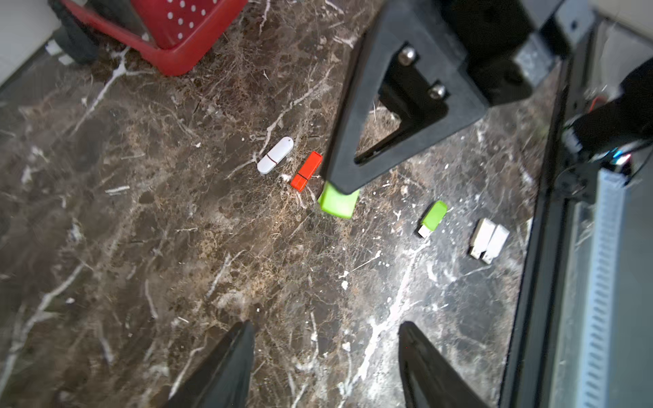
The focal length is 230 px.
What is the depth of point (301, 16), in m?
0.37
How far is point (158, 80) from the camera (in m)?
0.32
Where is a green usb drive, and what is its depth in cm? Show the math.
Location: (337, 204)
Edge pixels: (321, 194), (355, 205)
Size in the image = sqrt((355 - 321)^2 + (205 - 194)^2) = 36 px
Physical size: about 1.9 cm
Depth = focal length * physical size / size in the image = 230 * 1.9 / 36 = 12.1 cm
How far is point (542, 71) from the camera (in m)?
0.09
